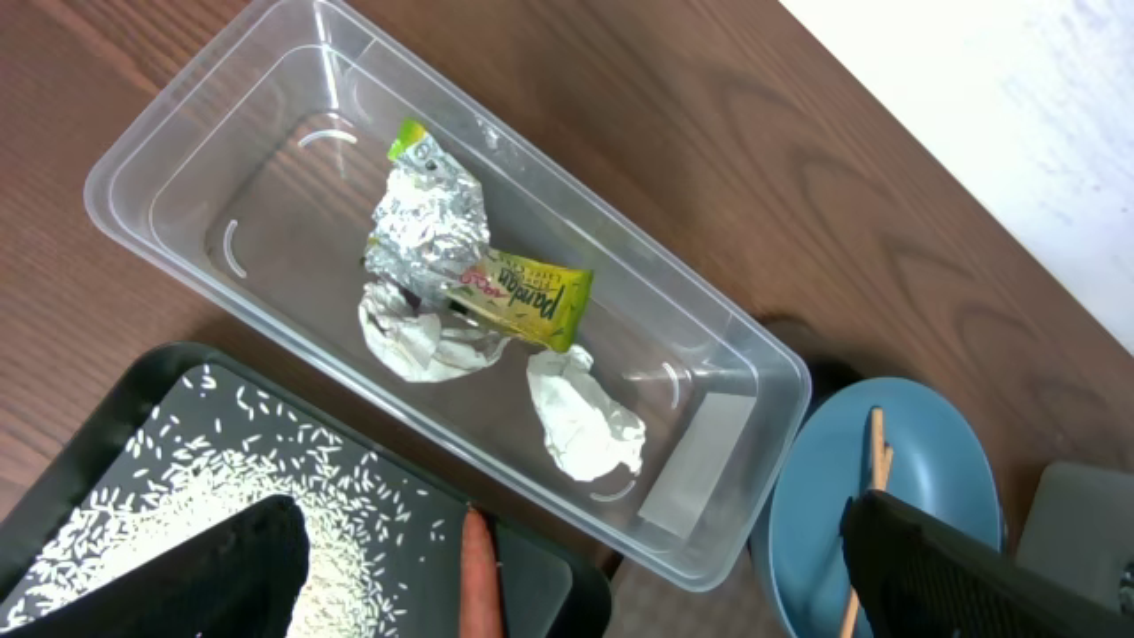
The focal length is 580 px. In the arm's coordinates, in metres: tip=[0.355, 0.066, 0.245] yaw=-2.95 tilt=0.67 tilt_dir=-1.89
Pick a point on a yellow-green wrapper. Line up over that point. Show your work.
Yellow-green wrapper: at (528, 295)
Where the gripper would land: (415, 430)
Gap right in the image ≈ 0.057 m
Gap up in the image ≈ 0.074 m
Image right, in the arm's axes = (cos(yaw), sin(yaw)) = (cos(-2.95), sin(-2.95)) = (-0.982, -0.190)
Image up, in the arm's axes = (-sin(yaw), cos(yaw)) = (0.190, -0.982)
Move = gap right × image right + gap up × image up = 0.057 × (-0.982, -0.190) + 0.074 × (0.190, -0.982) = (-0.042, -0.083) m
Goal = tip + move = (0.355, 0.066) + (-0.042, -0.083) = (0.313, -0.017) m
Distance to move = √((-0.042)² + (-0.083)²) = 0.093 m
Already lined up (within 0.02 m)? 0.093 ≥ 0.02, so no
